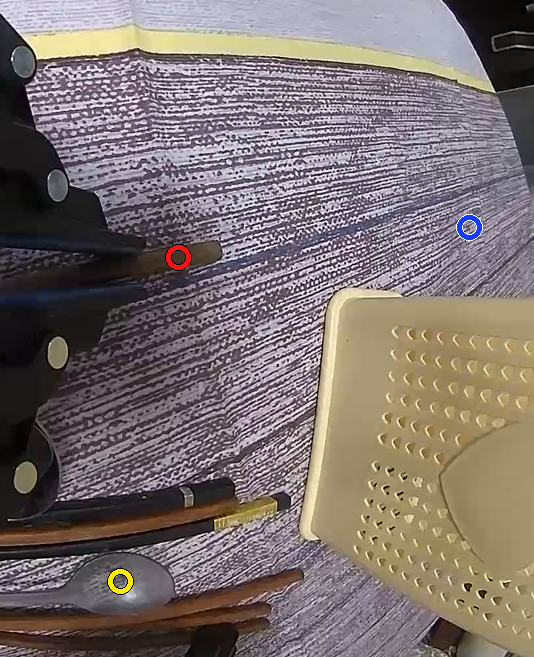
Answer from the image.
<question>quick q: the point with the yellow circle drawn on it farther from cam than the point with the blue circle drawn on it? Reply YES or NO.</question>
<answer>NO</answer>
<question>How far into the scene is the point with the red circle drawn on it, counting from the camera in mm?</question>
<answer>132 mm</answer>
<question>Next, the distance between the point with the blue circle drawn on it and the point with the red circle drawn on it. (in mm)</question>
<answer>232 mm</answer>
